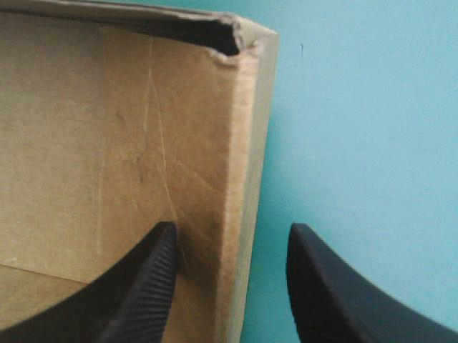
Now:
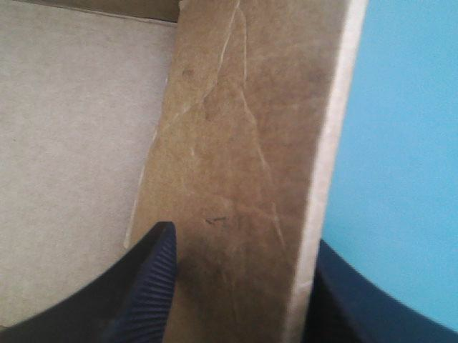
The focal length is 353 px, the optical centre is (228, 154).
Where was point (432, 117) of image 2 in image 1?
[377, 108]
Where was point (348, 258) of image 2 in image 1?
[316, 216]
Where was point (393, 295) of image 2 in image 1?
[351, 242]
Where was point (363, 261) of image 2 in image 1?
[328, 218]
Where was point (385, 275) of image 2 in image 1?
[344, 227]
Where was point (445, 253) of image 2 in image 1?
[390, 209]
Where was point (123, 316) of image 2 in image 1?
on the gripper
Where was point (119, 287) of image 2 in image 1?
on the gripper
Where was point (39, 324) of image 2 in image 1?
on the gripper
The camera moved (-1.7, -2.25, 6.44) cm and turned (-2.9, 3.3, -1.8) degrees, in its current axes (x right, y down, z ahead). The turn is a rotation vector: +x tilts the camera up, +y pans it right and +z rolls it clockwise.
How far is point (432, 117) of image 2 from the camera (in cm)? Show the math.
In image 1: (377, 108)
Lens distortion: small
Corrected for the turn = (377, 108) rotated by (2.9, -3.3, 1.8) degrees = (356, 95)
Shift in x = 356 - 432 = -76 px
Pixels from centre = 356 - 228 = 128 px
Depth = (focal length * move right - pixels from centre * move ahead) / shift = (353 * (-1.7) - 128 * 6.44) / (-76) = (-600.1 - 824.32) / (-76) = -1424.42 / (-76) = 18.7 cm
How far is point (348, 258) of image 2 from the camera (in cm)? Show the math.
In image 1: (316, 216)
Lens distortion: small
Corrected for the turn = (316, 216) rotated by (2.9, -3.3, 1.8) degrees = (292, 199)
Shift in y = 199 - 258 = -59 px
Pixels from centre = 199 - 154 = 45 px
Depth = (focal length * move down - pixels from centre * move ahead) / shift = (353 * (-2.25) - 45 * 6.44) / (-59) = (-794.25 - 289.8) / (-59) = -1084.05 / (-59) = 18.4 cm
